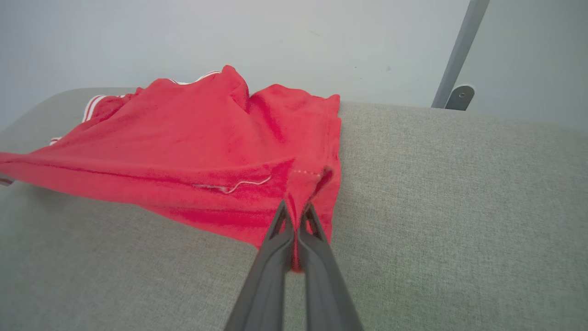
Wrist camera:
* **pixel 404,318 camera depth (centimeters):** 15.1
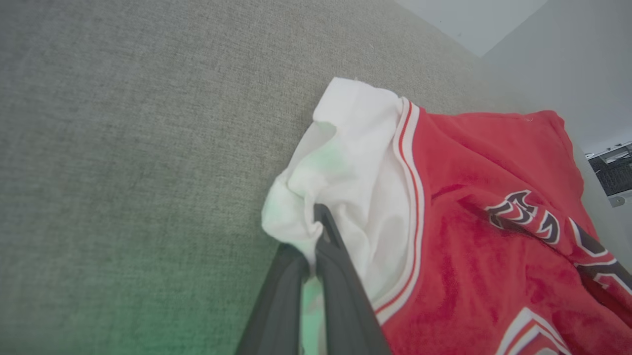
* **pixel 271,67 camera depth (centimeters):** 14.1
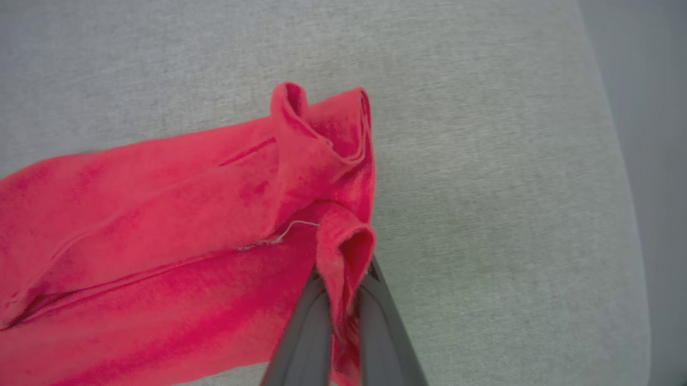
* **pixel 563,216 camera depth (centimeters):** 14.9
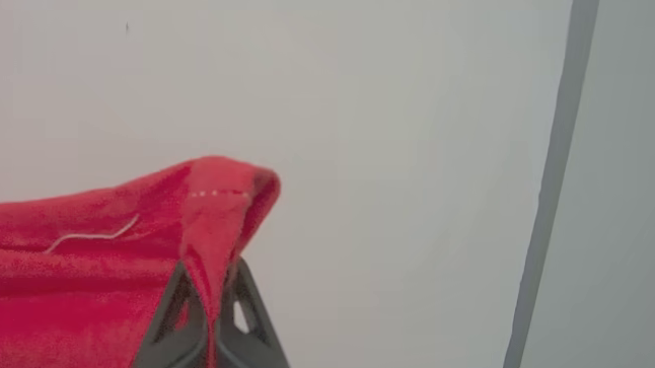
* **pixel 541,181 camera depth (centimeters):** 45.2
